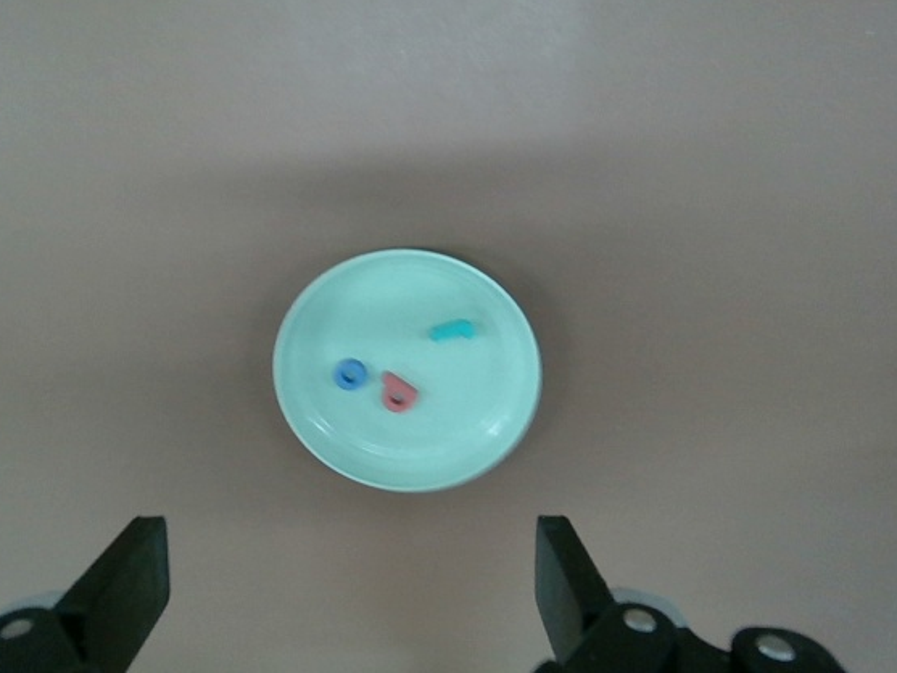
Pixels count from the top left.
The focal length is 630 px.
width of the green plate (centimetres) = 19.9
